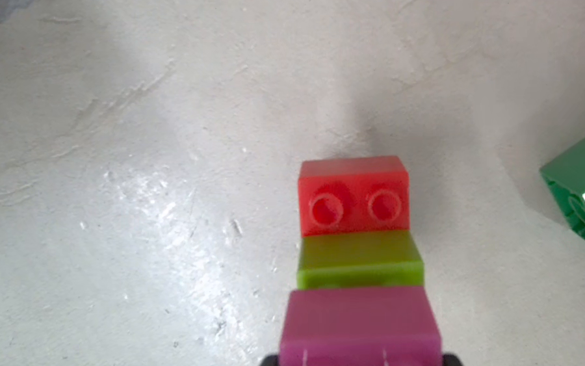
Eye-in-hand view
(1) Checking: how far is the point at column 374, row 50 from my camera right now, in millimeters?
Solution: Around 169 mm.
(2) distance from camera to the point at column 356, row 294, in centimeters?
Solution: The point at column 356, row 294 sits about 10.4 cm away.
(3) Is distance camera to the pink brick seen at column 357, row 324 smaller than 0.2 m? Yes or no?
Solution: yes
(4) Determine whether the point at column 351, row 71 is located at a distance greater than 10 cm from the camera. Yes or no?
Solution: yes
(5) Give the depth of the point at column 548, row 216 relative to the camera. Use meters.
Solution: It's about 0.181 m away.
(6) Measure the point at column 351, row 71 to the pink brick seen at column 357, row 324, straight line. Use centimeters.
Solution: About 10.6 cm, straight-line.
